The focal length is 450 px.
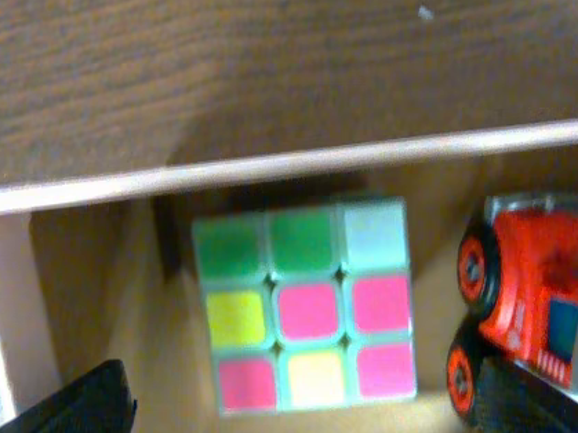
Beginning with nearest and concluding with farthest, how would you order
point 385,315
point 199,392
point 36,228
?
point 36,228
point 385,315
point 199,392

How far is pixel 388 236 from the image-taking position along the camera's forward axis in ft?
0.377

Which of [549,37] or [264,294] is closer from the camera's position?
[264,294]

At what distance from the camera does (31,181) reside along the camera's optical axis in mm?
178

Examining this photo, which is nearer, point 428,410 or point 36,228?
point 36,228

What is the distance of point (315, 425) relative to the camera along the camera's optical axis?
185 mm

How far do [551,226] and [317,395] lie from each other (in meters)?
0.085

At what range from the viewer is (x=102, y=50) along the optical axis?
0.170 m

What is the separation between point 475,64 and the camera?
0.165m

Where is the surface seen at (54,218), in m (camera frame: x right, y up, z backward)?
(-0.047, 0.000, -0.092)

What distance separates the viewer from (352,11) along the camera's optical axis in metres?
0.164

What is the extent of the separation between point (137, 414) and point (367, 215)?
0.079 metres

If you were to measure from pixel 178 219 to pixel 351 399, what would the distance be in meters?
0.093

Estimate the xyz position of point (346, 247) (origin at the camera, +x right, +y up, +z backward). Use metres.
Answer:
(0.015, -0.008, -0.116)

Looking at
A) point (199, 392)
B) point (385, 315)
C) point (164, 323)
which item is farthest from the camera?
point (199, 392)

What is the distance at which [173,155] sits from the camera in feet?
0.571

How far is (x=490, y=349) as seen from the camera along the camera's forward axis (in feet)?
0.510

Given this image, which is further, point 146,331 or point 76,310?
point 146,331

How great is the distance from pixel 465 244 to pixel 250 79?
0.102 m

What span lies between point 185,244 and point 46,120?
0.071 meters

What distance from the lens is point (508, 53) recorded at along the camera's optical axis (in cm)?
16.4

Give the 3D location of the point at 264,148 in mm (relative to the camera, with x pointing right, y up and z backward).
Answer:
(-9, 26, -172)

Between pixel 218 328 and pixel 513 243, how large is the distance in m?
0.093
